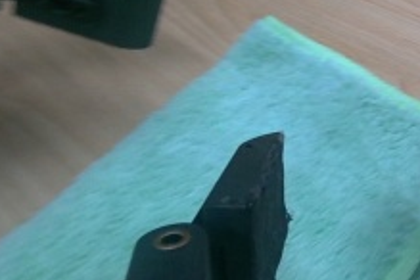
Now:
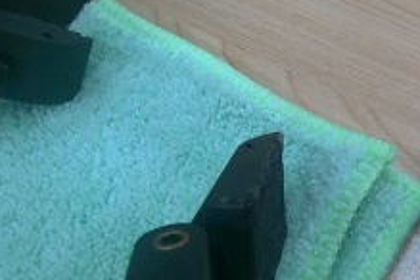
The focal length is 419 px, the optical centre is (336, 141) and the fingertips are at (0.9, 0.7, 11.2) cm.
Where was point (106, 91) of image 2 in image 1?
[267, 85]
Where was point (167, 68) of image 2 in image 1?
[317, 68]
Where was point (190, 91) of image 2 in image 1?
[337, 85]
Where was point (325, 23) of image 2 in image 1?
out of view
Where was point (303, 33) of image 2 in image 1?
[411, 53]
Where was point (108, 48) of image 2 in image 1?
[269, 53]
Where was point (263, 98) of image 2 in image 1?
[392, 93]
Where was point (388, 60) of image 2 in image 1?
out of view
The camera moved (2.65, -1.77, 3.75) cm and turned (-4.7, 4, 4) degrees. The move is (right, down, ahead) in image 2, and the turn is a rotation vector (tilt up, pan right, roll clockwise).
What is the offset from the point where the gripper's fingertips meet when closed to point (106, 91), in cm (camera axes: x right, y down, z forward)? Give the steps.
Match in image 1: (267, 85)
Lens distortion: small
Corrected for the turn = (267, 85) rotated by (4.7, -4, -4) degrees = (230, 55)
Disparity in x = 230 - 106 = 124 px
Pixels from centre = 230 - 336 = -106 px
Depth = (focal length * move right - pixels from centre * move ahead) / disparity = (419 * 2.65 - (-106) * 3.75) / 124 = (1110.35 - (-397.5)) / 124 = 1507.85 / 124 = 12.2 cm
Right of the camera = (x - centre x) * depth / focal length = (106 - 336) * 12.2 / 419 = -6.7 cm
Down from the camera = (y - centre y) * depth / focal length = (91 - 141) * 12.2 / 419 = -1.5 cm
Offset = (right, down, depth) - fingertips = (-6.7, -1.5, 12.2) - (0.9, 0.7, 11.2) = (-7.6, -2.2, 1.0) cm
Between the fingers? no
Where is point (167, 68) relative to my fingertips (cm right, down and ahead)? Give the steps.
Match in image 1: (317, 68)
Lens distortion: small
Corrected for the turn = (317, 68) rotated by (4.7, -4, -4) degrees = (281, 34)
Disparity in x = 281 - 167 = 114 px
Pixels from centre = 281 - 336 = -55 px
Depth = (focal length * move right - pixels from centre * move ahead) / disparity = (419 * 2.65 - (-55) * 3.75) / 114 = (1110.35 - (-206.25)) / 114 = 1316.6 / 114 = 11.5 cm
Right of the camera = (x - centre x) * depth / focal length = (167 - 336) * 11.5 / 419 = -4.6 cm
Down from the camera = (y - centre y) * depth / focal length = (68 - 141) * 11.5 / 419 = -2.0 cm
Offset = (right, down, depth) - fingertips = (-4.6, -2.0, 11.5) - (0.9, 0.7, 11.2) = (-5.5, -2.7, 0.3) cm
Between the fingers? no
